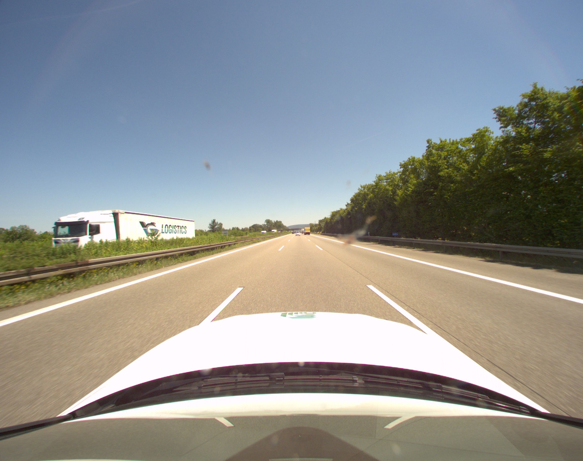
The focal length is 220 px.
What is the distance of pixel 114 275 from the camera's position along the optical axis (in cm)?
739

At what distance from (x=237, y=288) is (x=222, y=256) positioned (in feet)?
27.8

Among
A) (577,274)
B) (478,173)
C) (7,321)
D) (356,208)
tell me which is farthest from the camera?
(356,208)

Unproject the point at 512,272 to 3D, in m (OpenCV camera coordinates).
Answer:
(7.41, 1.45, 7.46)

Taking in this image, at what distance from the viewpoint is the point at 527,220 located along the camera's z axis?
459 inches

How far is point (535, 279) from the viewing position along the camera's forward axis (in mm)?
6396

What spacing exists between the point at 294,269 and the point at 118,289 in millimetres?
5545

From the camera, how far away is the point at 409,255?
42.9 ft

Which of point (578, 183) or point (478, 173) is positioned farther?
point (478, 173)

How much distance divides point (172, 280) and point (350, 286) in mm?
5634

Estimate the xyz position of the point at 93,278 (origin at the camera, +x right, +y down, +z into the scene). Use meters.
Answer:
(-6.38, 1.52, 6.89)

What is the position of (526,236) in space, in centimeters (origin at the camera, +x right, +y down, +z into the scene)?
(1206, 39, 1141)

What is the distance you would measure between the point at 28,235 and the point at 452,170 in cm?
5020

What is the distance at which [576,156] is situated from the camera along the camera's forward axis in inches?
366

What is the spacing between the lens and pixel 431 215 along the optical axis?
20.4 m

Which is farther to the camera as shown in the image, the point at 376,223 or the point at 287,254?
the point at 376,223

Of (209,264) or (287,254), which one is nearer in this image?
(209,264)

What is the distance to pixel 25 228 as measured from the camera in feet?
95.9

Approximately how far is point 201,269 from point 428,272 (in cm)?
876

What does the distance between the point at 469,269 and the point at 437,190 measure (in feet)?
45.6

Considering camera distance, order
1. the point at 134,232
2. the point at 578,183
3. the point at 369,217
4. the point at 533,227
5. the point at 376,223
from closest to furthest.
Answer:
1. the point at 578,183
2. the point at 533,227
3. the point at 134,232
4. the point at 376,223
5. the point at 369,217

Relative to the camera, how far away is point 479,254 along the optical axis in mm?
13957

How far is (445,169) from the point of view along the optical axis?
61.1ft
